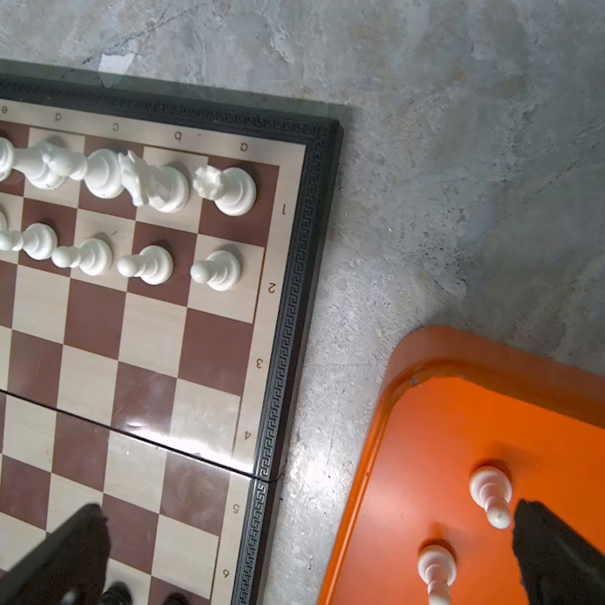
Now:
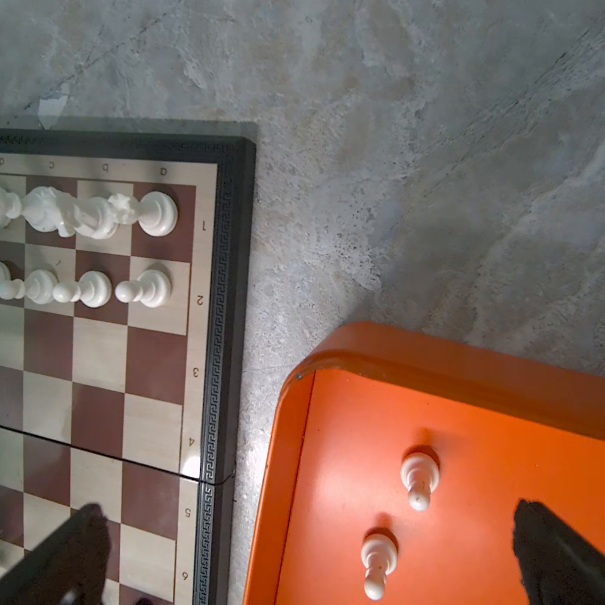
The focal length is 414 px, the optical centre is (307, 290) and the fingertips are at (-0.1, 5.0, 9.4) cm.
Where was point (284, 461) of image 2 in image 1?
[366, 469]
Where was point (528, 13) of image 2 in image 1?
out of view
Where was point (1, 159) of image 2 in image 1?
[58, 115]
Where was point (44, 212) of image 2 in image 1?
[110, 177]
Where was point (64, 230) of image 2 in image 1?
[139, 199]
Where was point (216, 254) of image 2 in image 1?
[295, 241]
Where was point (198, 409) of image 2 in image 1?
[258, 402]
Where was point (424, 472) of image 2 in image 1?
[499, 487]
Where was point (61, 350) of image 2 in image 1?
[109, 326]
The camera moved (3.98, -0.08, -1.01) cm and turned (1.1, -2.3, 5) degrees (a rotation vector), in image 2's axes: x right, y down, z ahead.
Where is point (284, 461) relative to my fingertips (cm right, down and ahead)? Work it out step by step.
Match in image 1: (366, 469)
Lens distortion: small
Without the rotation = (366, 469) rotated by (-1.1, 2.3, -5) degrees = (400, 473)
Parallax in x = 400 − 284 = 116 px
Pixels from centre = 400 − 307 = 93 px
Depth = (focal length × move right − pixels from centre × move ahead) ÷ parallax = (414 × 3.98 − 93 × (-1.01)) ÷ 116 = (1647.72 − (-93.93)) ÷ 116 = 1741.65 ÷ 116 = 15.0 cm
Right of the camera ≈ -0.8 cm
Down from the camera ≈ 5.8 cm
Offset = (right, down, depth) − fingertips = (-0.8, 5.8, 15.0) − (-0.1, 5.0, 9.4) = (-0.7, 0.8, 5.6) cm
Between the fingers? no
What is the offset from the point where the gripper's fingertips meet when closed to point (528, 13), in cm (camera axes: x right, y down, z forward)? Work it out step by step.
Match in image 1: out of view, so can't triangulate
Depth by eye ≈ 15.2 cm
Right of the camera ≈ 8.1 cm
Down from the camera ≈ -9.6 cm
Offset = (right, down, depth) − fingertips = (8.1, -9.6, 15.2) − (-0.1, 5.0, 9.4) = (8.2, -14.6, 5.8) cm
Between the fingers? no
